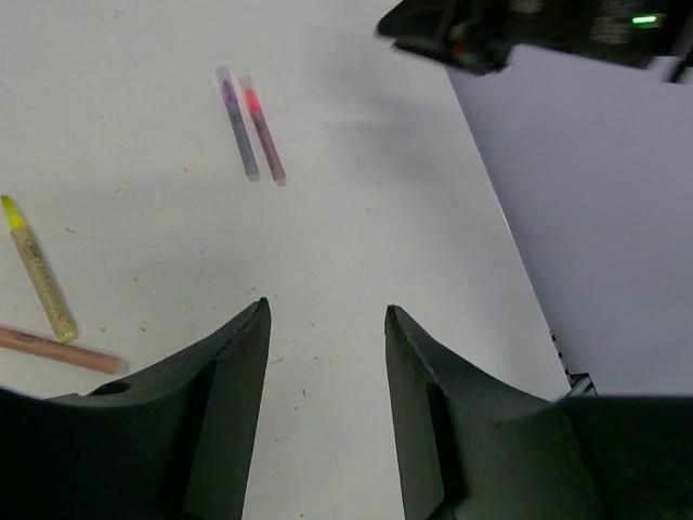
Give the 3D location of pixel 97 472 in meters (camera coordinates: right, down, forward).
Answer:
(-0.031, 0.026, 0.052)

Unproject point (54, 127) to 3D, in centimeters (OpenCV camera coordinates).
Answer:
(-22.0, -10.2, 31.7)

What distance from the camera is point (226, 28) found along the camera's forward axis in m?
0.451

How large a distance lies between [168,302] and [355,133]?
0.315 m

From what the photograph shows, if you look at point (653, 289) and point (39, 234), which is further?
point (653, 289)

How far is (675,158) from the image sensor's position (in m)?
0.570

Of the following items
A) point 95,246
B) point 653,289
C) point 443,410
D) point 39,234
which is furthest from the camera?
point 653,289

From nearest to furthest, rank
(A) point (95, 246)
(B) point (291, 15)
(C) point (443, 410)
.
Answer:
(C) point (443, 410)
(A) point (95, 246)
(B) point (291, 15)

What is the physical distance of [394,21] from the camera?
1.117 ft

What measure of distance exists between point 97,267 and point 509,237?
0.593 meters

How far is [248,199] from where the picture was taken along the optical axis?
0.404m

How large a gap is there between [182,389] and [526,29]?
0.320 m

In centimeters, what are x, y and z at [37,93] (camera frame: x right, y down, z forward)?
(-23.2, -12.8, 31.6)

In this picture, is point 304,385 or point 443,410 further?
point 304,385

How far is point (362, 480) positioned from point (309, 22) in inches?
21.03

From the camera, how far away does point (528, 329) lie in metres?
0.646

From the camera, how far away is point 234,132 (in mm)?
416

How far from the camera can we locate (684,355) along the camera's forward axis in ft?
1.978

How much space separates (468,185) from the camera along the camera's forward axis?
659 mm

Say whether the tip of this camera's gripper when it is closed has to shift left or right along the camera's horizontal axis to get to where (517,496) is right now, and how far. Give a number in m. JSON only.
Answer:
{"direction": "right", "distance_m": 0.024}

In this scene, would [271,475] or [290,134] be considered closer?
[271,475]

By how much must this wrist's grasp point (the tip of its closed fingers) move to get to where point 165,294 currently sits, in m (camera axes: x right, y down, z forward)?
(-0.135, 0.007, 0.182)

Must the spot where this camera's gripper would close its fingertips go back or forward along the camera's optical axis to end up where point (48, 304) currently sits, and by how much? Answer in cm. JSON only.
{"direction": "forward", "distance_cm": 13.0}

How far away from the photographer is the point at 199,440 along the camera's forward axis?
0.078 meters

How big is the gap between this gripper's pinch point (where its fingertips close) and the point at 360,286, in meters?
0.310

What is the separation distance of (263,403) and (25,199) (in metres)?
0.232

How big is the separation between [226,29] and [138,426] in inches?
19.27
